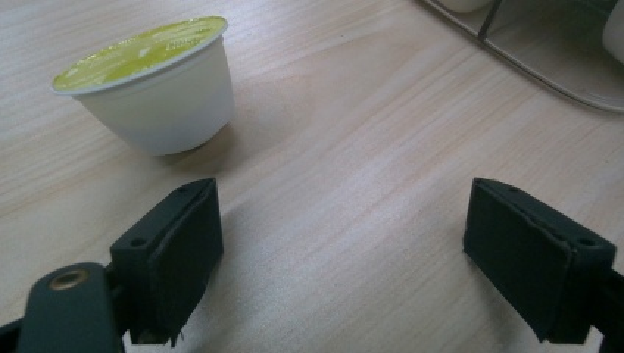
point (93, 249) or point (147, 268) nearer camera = Point (147, 268).
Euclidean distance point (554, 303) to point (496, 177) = 6.4 centimeters.
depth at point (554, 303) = 6.3 centimeters.
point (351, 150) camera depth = 12.3 centimeters.
